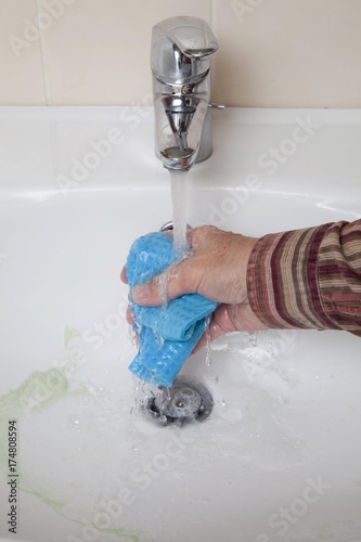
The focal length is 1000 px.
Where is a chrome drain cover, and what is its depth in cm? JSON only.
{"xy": [180, 402], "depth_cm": 95.2}
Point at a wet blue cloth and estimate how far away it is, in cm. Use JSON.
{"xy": [166, 320], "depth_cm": 85.8}
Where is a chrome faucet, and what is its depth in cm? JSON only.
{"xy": [182, 90], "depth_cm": 83.0}
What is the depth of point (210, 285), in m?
0.855
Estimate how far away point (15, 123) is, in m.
1.045
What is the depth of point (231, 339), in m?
0.986
